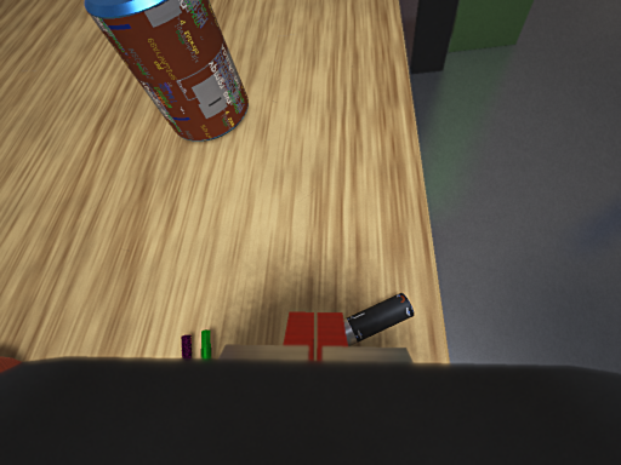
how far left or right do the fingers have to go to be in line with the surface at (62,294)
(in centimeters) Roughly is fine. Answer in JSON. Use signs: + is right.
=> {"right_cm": -18}
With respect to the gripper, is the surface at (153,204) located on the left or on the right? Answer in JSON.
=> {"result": "left"}
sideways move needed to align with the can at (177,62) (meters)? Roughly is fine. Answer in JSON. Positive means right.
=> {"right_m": -0.09}
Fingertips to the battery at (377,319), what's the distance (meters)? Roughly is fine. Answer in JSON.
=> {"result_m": 0.08}
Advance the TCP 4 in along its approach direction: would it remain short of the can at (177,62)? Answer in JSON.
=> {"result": true}
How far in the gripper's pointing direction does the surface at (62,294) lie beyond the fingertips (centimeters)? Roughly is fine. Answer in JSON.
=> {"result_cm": 12}
